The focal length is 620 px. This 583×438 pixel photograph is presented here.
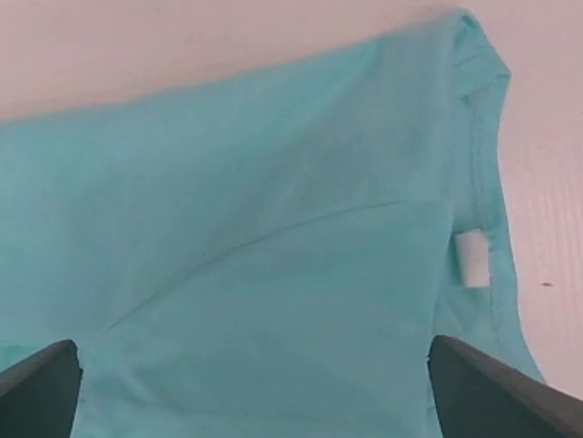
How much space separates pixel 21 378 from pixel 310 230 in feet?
0.596

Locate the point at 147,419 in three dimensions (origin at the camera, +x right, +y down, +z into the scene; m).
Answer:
(-0.068, 0.094, 0.279)

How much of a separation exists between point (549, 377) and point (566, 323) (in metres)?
0.027

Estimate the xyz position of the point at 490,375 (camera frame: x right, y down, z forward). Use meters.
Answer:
(0.037, 0.029, 0.114)

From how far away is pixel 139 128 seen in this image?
293 millimetres

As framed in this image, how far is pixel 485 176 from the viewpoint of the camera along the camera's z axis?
0.950 ft

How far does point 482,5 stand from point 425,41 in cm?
3.9

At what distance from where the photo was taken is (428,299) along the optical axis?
28.7 cm

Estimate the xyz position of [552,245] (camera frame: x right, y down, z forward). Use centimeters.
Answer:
(12.4, 1.3, 30.1)

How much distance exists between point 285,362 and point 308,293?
0.113 ft

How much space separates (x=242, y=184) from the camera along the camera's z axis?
28.9 cm

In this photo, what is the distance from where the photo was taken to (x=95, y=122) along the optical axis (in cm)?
29.3

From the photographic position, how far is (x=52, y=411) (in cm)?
12.6

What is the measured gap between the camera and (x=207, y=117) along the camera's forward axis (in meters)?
0.294

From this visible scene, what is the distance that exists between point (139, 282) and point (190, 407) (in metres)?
0.063

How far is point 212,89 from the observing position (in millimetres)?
296

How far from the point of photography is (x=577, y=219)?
301 mm
